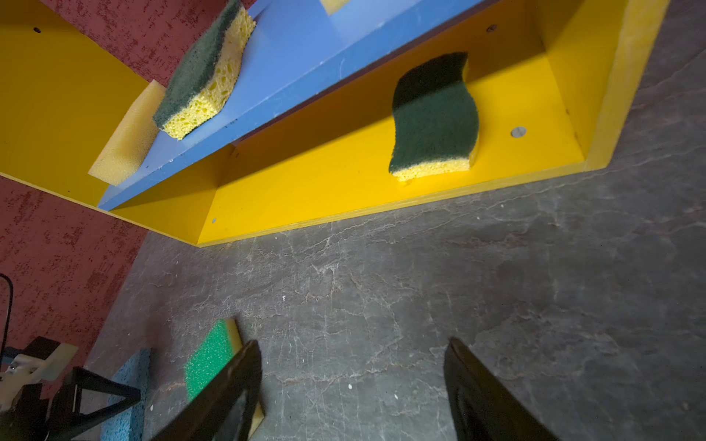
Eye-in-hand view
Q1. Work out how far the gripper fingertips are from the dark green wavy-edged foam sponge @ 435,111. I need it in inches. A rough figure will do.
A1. I estimate 7 in.

